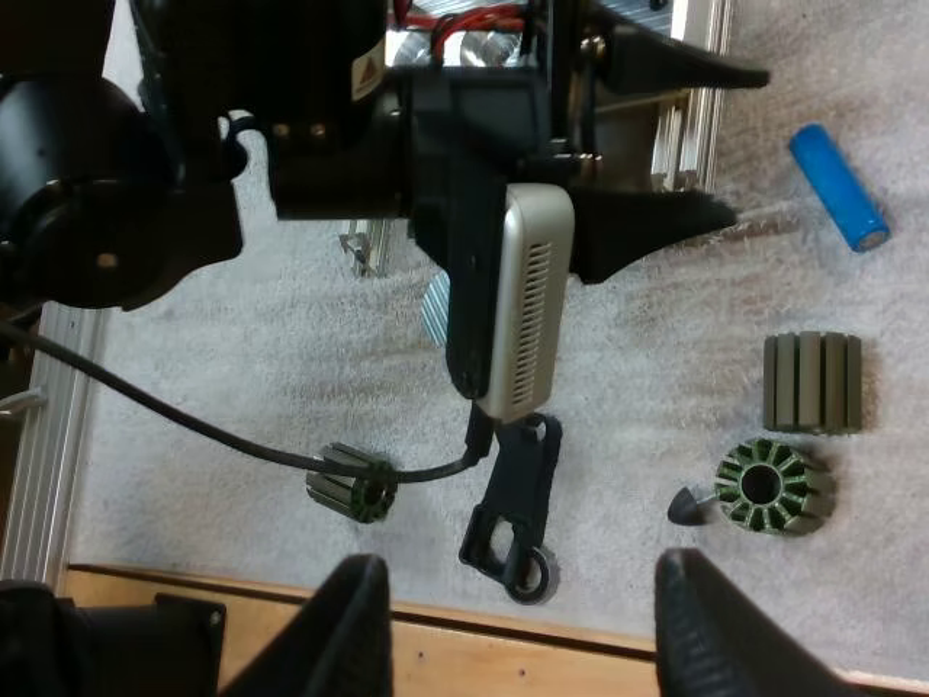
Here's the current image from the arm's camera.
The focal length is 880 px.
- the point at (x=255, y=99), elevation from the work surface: 25 centimeters
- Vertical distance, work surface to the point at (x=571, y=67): 17 centimeters
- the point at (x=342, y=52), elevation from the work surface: 24 centimeters
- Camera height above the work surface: 41 centimeters
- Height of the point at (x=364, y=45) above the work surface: 23 centimeters
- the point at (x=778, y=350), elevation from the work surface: 3 centimeters
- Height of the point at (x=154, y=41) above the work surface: 28 centimeters
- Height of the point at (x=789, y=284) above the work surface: 0 centimeters
